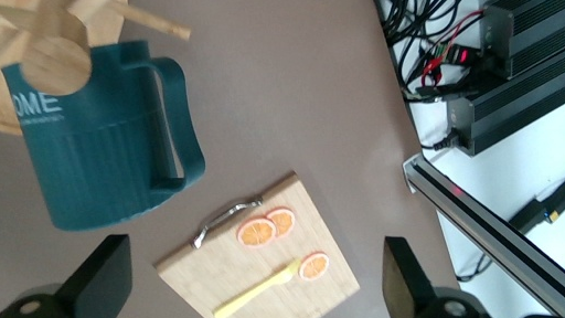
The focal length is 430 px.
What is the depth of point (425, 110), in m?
0.702
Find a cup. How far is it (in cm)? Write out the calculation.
Position in the image: (99, 141)
Endpoints: (30, 154), (186, 105)
Apparent size = √((186 - 30)² + (154 - 105)²) = 164 px
Real size ≈ 9.1 cm
Depth = focal length · real size / apparent size = 430 · 9.1 / 164 = 23.9 cm
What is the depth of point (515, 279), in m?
0.556
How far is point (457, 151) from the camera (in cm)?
79.1
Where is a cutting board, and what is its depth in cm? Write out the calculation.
Position in the image: (210, 274)
Endpoints: (202, 315), (329, 232)
Apparent size = √((329 - 202)² + (315 - 232)²) = 152 px
Real size ≈ 23.6 cm
Depth = focal length · real size / apparent size = 430 · 23.6 / 152 = 66.8 cm
